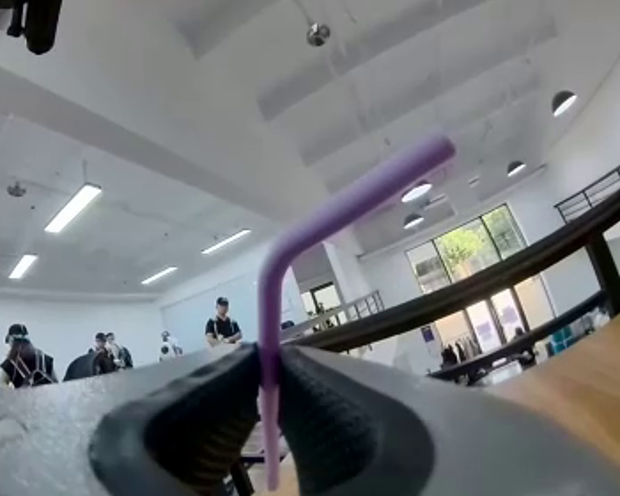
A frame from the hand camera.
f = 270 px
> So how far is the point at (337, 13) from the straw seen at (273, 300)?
3.51 m.
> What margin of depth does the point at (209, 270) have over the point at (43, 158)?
3.86 m.
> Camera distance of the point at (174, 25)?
1.77 m.
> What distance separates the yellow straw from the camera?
I can't tell, because I don't see any yellow straw.
